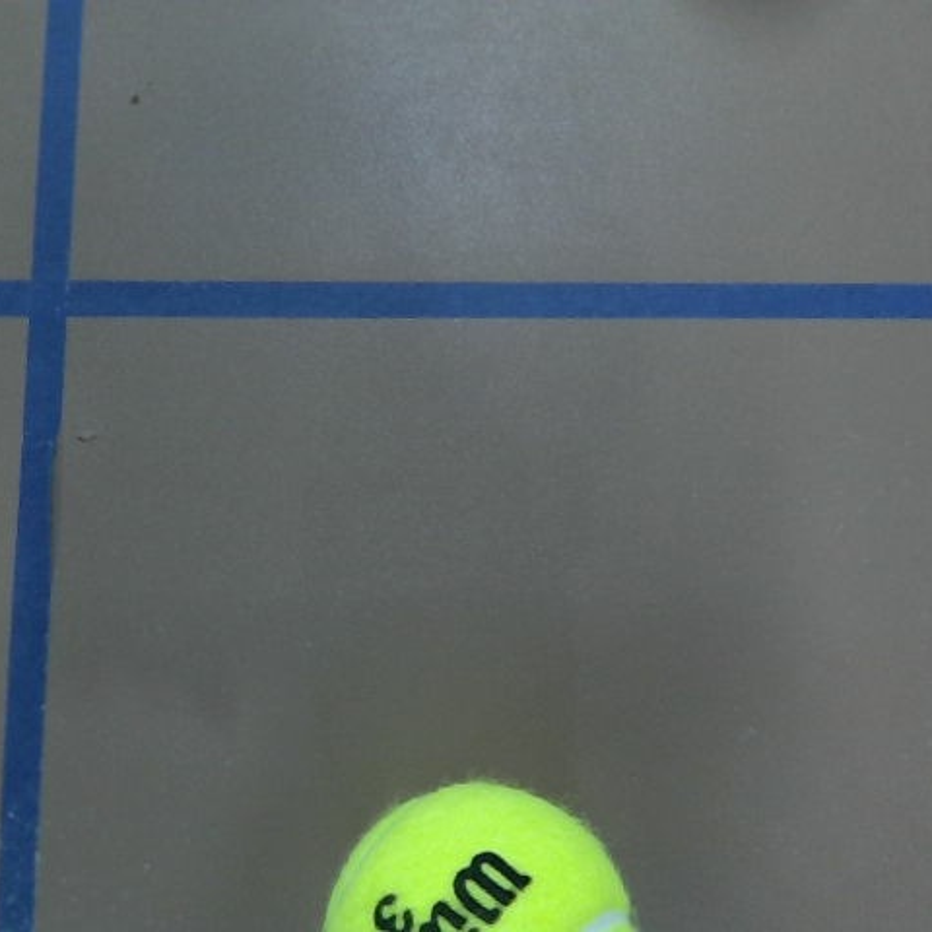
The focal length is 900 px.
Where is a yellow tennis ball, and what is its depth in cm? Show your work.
Position in the image: (472, 855)
Endpoints: (350, 857), (608, 857)
Span in pixels = 608 - 350 = 258 px
Real span ≈ 5.5 cm
Depth = focal length × real span / span in pixels = 900 × 5.5 / 258 = 19.2 cm
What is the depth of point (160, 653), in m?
0.23
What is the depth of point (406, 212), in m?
0.25
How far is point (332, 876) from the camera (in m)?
0.23
